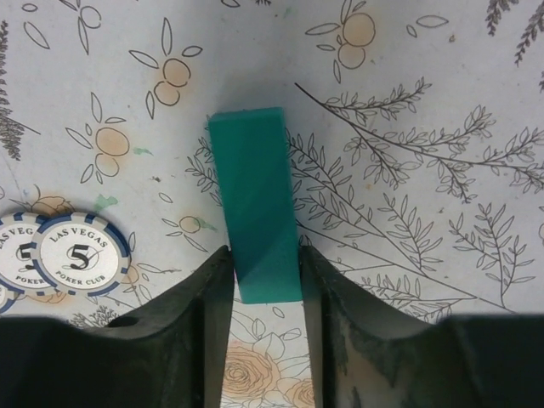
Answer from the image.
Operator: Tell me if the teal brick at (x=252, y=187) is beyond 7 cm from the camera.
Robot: Yes.
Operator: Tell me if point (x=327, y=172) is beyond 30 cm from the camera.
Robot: No.
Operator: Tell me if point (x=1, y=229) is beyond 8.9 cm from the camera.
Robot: Yes.
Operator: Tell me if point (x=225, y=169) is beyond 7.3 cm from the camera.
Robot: Yes.
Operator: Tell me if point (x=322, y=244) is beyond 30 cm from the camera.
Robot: No.
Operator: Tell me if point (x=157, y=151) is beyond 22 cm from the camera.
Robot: No.
